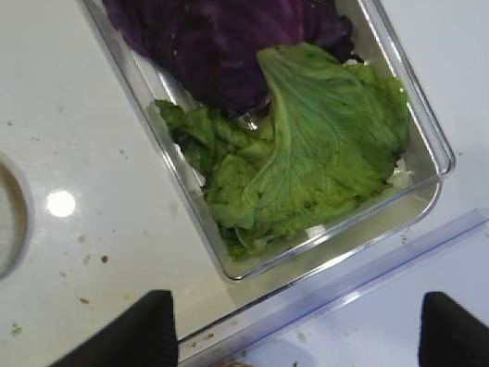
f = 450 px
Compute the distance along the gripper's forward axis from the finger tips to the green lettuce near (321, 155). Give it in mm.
approx. 145mm
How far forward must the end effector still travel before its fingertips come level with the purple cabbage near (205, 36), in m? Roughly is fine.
approx. 0.14m
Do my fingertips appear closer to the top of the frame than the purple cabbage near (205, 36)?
no
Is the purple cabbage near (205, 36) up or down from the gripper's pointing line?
up
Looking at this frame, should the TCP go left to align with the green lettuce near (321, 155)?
no
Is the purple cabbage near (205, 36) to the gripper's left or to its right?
left
